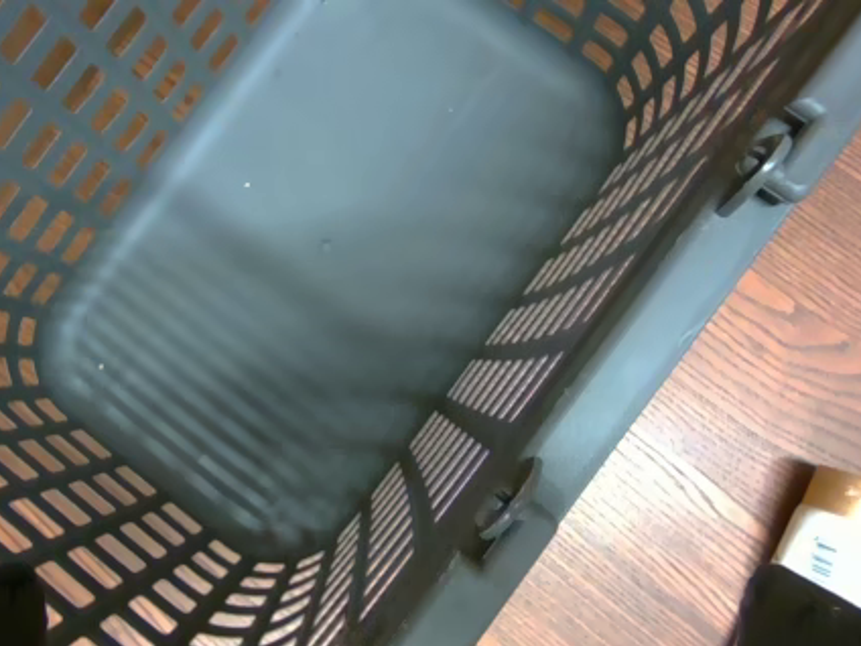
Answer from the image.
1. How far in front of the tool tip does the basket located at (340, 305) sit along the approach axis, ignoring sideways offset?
~31.5 centimeters
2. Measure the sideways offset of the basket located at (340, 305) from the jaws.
2.7 centimeters to the left
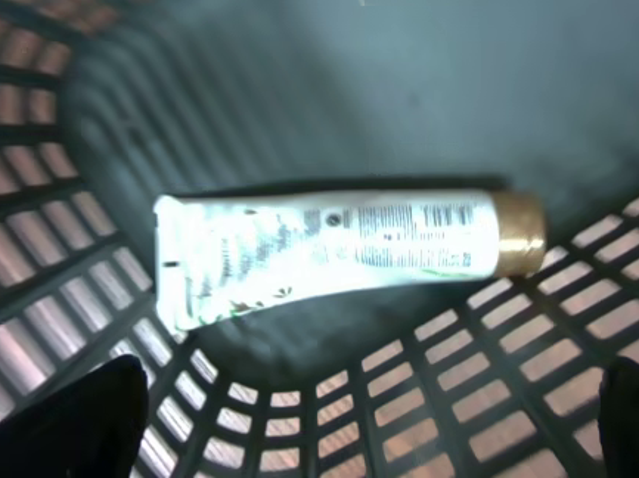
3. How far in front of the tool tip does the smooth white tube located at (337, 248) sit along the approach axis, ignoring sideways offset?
~14.7 centimeters
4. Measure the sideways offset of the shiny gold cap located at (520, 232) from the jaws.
8.1 centimeters to the right
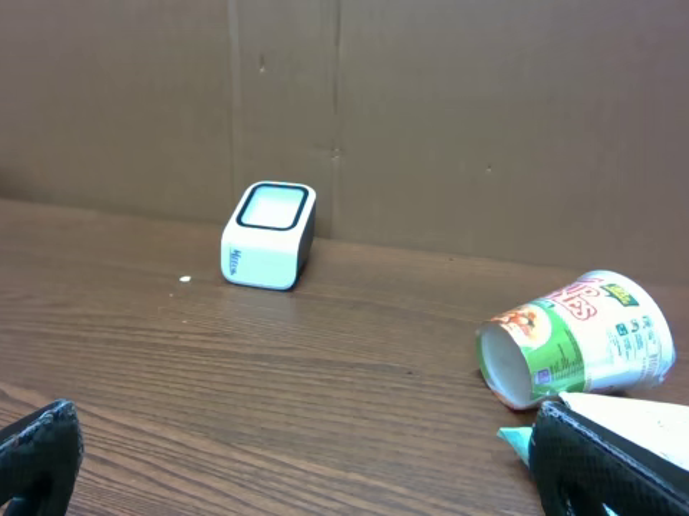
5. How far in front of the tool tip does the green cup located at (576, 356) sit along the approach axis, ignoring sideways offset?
~19.8 centimeters
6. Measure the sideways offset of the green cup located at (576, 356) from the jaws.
19.2 centimeters to the right
